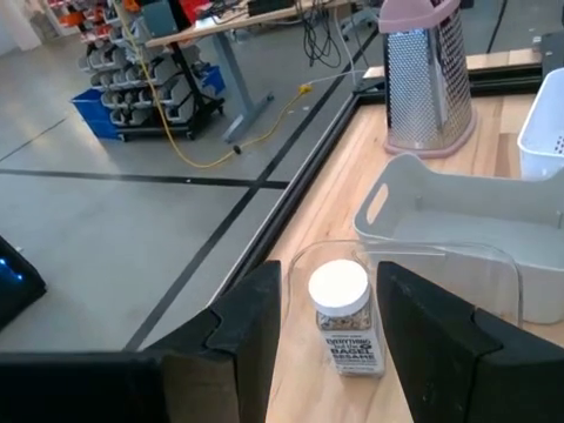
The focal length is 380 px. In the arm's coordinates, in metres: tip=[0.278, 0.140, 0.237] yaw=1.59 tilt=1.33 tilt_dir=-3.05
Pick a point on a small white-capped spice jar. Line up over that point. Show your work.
Small white-capped spice jar: pixel (343, 317)
Where the gripper would land: below the image
Offset right in the image ≈ -0.019 m
Offset up in the image ≈ 0.111 m
Image right, in the arm's axes = (cos(yaw), sin(yaw)) = (cos(1.59), sin(1.59)) = (-0.019, 1.000)
Image up, in the arm's axes = (-sin(yaw), cos(yaw)) = (-1.000, -0.019)
Move = offset right × image right + offset up × image up = -0.019 × (-0.019, 1.000) + 0.111 × (-1.000, -0.019) = (-0.111, -0.021) m
Goal = tip + move = (0.278, 0.140) + (-0.111, -0.021) = (0.167, 0.119) m
Length of the move = √((-0.111)² + (-0.021)²) = 0.113 m
Lined up before moving (within 0.02 m)? 0.113 ≥ 0.02, so no
